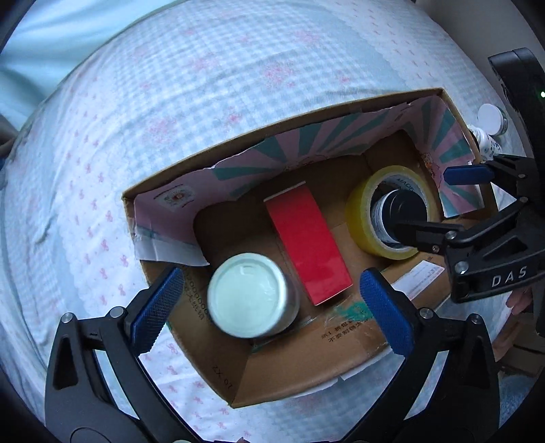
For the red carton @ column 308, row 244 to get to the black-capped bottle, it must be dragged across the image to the right.
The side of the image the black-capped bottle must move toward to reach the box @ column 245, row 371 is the left.
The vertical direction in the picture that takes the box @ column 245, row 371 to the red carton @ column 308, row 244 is up.
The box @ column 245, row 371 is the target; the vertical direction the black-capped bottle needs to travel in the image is down.
